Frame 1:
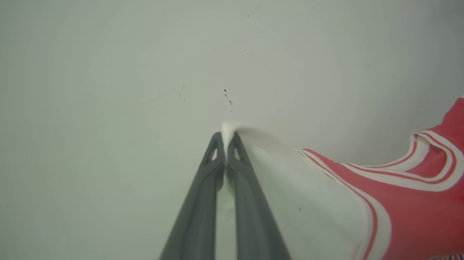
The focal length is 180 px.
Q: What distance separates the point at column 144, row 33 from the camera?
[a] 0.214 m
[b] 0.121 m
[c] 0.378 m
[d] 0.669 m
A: [c]
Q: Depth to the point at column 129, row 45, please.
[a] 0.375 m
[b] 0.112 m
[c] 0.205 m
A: [a]
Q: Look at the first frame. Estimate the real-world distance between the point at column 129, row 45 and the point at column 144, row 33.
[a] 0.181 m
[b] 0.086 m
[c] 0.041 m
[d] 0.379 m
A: [c]
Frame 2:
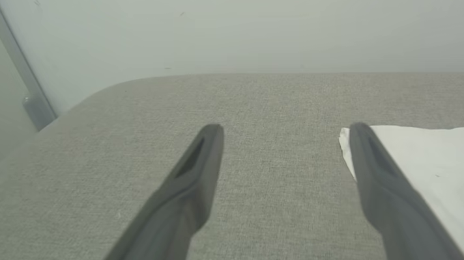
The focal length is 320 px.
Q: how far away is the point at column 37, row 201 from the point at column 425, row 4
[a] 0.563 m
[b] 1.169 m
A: [a]
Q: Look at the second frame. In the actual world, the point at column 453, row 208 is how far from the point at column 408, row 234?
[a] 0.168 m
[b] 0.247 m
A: [a]
